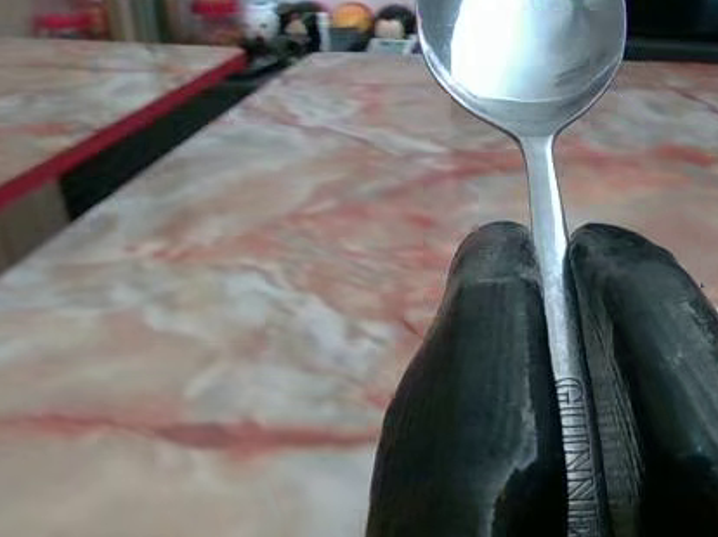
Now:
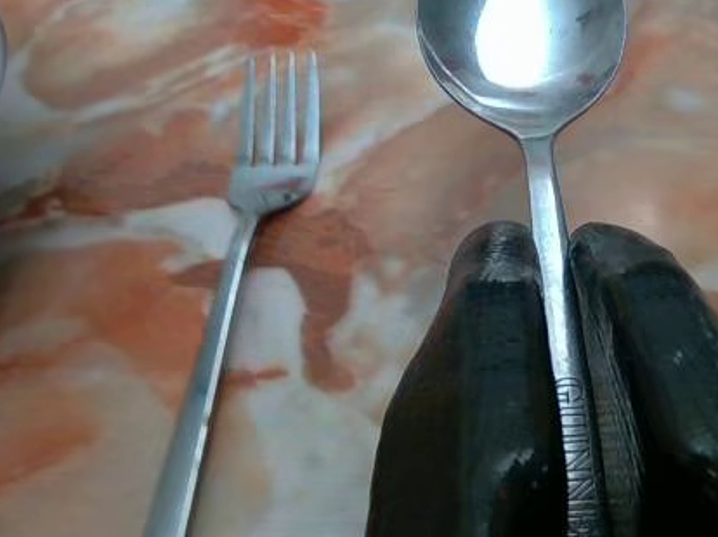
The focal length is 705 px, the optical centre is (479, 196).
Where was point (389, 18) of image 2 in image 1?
out of view
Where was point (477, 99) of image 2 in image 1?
moved
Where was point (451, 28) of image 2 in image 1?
moved
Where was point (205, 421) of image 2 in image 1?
out of view
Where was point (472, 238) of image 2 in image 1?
on the gripper
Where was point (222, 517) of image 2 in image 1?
out of view
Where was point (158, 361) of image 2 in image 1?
out of view
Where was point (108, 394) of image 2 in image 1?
out of view
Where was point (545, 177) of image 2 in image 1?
moved
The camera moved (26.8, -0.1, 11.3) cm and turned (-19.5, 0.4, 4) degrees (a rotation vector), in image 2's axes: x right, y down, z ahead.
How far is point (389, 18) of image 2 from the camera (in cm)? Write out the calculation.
Match in image 1: out of view, so can't triangulate
Estimated depth: about 22.6 cm
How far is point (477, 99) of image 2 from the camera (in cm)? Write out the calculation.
Match in image 1: it moved, so can't triangulate
Estimated depth: about 13.2 cm
